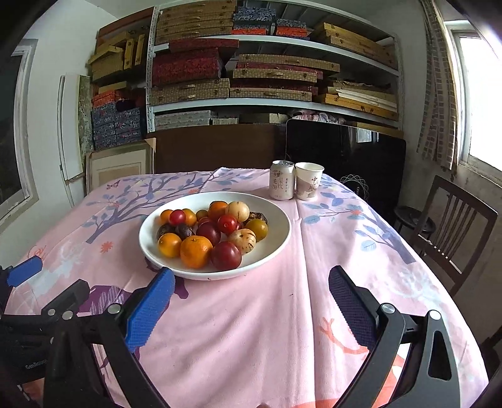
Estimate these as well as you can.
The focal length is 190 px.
**If the image were rotated 90 degrees counterclockwise, would the red tomato located at 227,222 be above or below the paper cup?
A. above
B. below**
B

**Sweeping your gaze from the left side of the picture, which of the paper cup or the red tomato located at 227,222 would you notice earlier?
A. the red tomato
B. the paper cup**
A

